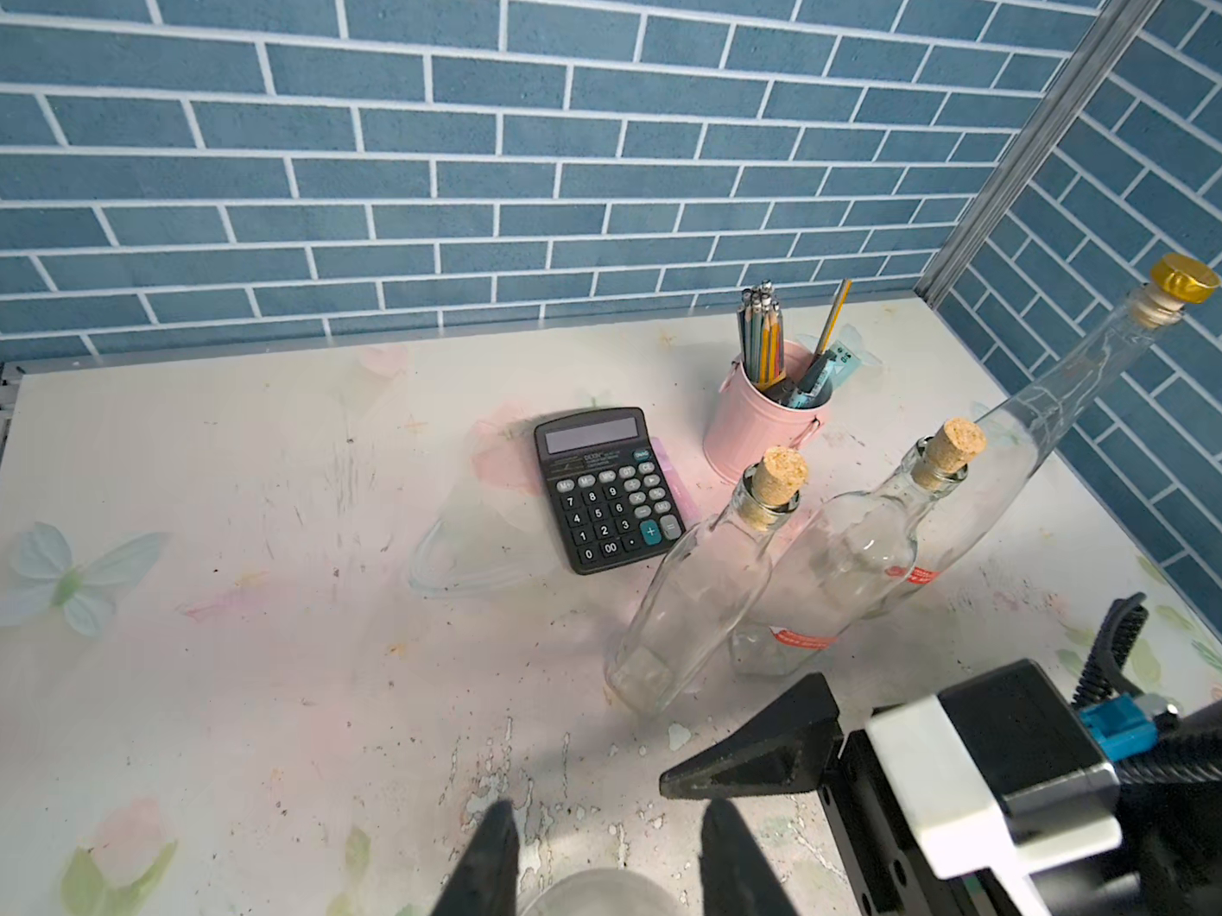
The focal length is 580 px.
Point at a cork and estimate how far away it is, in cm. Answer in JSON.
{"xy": [959, 439], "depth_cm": 30.0}
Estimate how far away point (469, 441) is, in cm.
58.5
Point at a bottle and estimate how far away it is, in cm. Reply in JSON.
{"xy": [712, 577], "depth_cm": 31.8}
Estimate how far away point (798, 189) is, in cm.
70.3
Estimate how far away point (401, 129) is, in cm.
51.1
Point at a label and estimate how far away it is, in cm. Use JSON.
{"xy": [787, 638], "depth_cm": 43.2}
